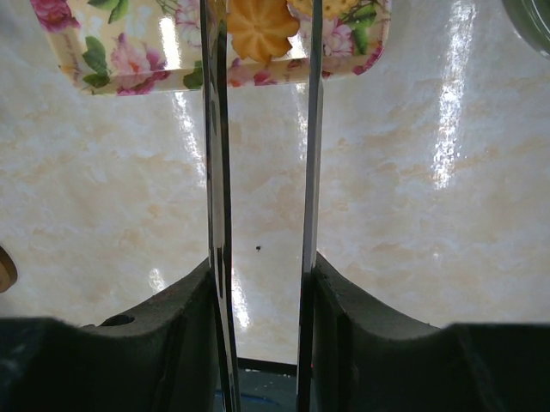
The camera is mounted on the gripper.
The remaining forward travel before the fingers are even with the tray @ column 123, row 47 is 14.6 centimetres.
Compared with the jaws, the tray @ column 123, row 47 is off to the left.
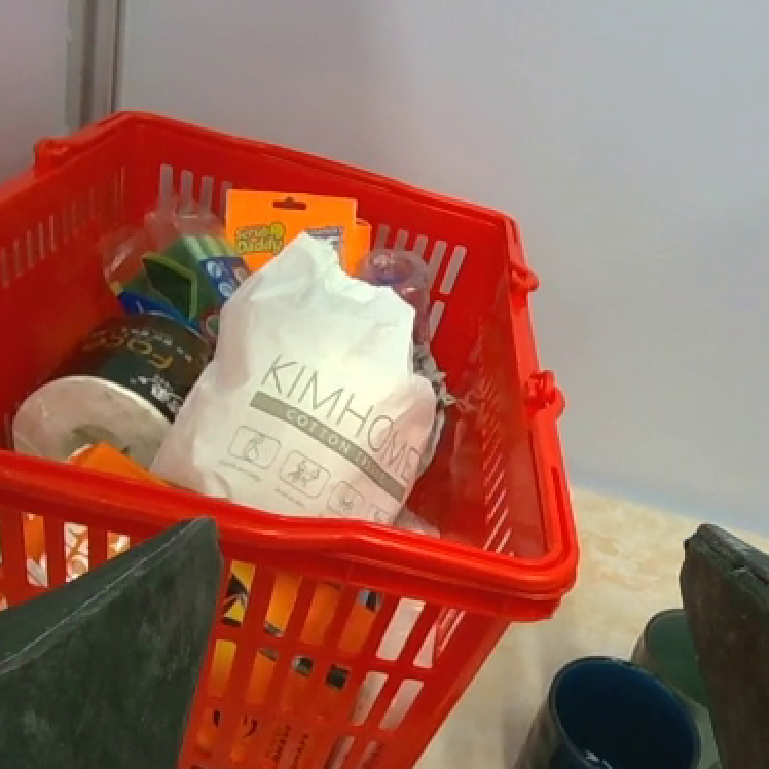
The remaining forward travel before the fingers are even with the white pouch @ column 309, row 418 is 17.8 centimetres.
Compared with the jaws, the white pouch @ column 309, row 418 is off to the left.
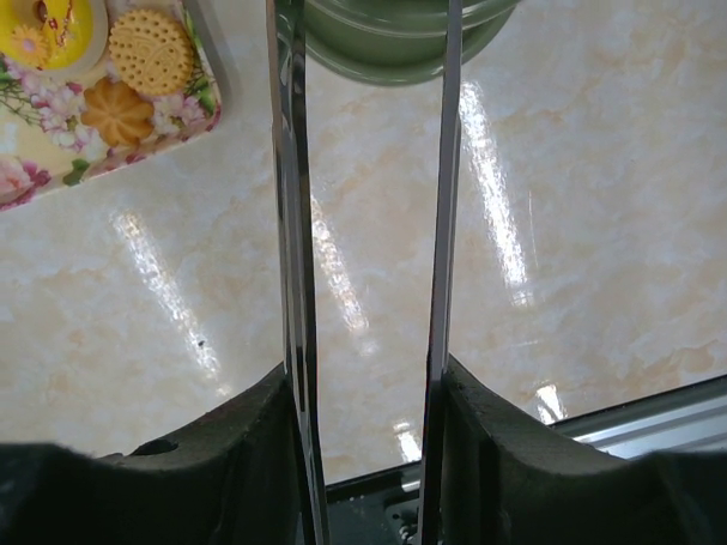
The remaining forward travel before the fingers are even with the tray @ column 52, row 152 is 19.4 centimetres.
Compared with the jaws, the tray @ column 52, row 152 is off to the left.
